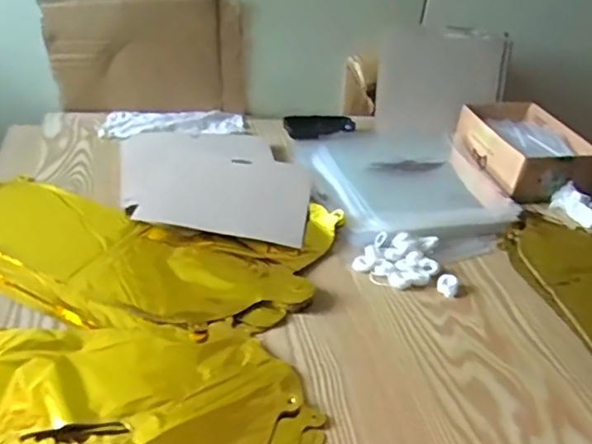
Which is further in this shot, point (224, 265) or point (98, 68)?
point (98, 68)

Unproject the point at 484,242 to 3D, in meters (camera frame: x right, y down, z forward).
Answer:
(0.235, 0.025, 0.692)

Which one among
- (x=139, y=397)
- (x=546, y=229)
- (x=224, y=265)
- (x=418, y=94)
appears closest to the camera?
(x=139, y=397)

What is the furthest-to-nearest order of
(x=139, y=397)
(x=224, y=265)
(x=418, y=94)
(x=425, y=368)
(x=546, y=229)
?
1. (x=418, y=94)
2. (x=546, y=229)
3. (x=224, y=265)
4. (x=425, y=368)
5. (x=139, y=397)

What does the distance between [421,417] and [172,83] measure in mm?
642

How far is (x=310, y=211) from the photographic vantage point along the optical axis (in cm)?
67.8

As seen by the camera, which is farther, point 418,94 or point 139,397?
point 418,94

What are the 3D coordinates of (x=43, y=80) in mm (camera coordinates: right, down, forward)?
(-391, -219, 860)

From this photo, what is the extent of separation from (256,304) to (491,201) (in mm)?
386

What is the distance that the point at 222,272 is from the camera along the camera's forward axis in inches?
22.88

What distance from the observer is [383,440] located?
437 millimetres

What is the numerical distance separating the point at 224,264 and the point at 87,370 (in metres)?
0.182

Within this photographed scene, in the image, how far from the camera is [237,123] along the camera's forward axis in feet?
2.924

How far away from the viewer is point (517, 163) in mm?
747

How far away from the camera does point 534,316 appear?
0.585 meters

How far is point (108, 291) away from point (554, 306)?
1.526 ft

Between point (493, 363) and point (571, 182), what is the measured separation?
39.0cm

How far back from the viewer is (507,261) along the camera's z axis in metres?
0.662

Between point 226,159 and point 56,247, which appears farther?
point 226,159

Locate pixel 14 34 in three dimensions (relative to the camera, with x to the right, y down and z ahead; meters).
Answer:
(-0.413, -0.275, 0.815)

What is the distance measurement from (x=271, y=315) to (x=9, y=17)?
1.995 feet

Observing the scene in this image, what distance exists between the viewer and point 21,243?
594 millimetres

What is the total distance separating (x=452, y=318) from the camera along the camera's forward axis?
0.563 meters
